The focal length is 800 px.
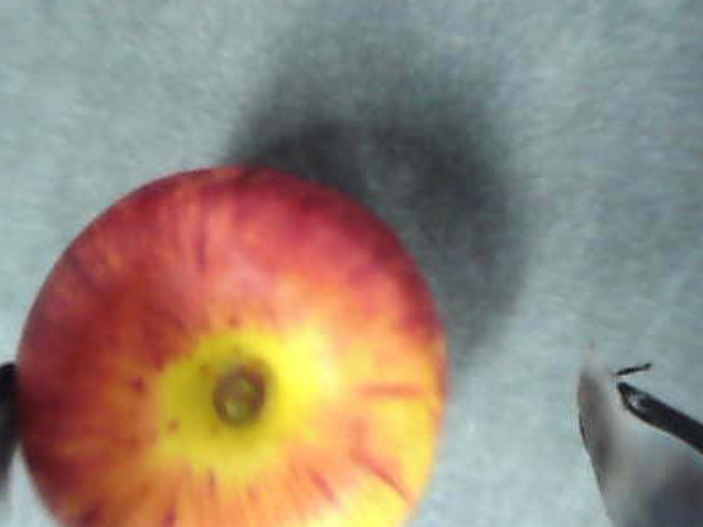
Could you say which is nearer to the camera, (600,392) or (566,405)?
(600,392)

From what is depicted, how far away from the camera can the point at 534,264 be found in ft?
0.573

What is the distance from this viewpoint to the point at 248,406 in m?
0.117

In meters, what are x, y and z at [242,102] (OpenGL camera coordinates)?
(-0.024, 0.036, -0.178)

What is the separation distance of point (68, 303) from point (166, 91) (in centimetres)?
7.7

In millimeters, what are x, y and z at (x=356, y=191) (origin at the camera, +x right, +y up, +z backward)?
(1, 16, -177)

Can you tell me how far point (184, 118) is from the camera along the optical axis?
0.179 m

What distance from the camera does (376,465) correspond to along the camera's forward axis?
0.382 ft

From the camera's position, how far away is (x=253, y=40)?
178mm

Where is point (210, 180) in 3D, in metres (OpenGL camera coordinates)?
(-0.022, 0.013, -0.122)

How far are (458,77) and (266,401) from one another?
9.1 centimetres

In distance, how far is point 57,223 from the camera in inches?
7.17

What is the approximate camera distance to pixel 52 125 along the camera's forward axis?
18.1cm

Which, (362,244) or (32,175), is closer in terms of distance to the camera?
(362,244)

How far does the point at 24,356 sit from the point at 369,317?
0.054 m

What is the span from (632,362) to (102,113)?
129 millimetres

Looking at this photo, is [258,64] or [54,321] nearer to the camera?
[54,321]

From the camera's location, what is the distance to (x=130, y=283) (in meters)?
0.116

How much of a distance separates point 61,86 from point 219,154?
4.1cm

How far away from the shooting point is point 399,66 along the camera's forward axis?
175 mm

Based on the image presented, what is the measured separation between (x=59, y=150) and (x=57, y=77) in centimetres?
1.7
